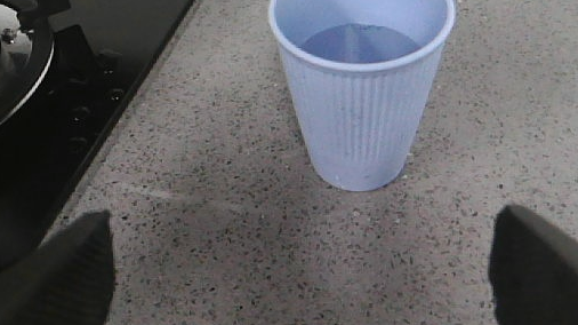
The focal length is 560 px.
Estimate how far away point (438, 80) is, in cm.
36.6
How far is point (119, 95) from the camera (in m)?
0.361
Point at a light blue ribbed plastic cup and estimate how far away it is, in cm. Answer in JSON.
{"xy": [362, 23], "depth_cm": 28.5}
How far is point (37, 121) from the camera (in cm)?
34.9
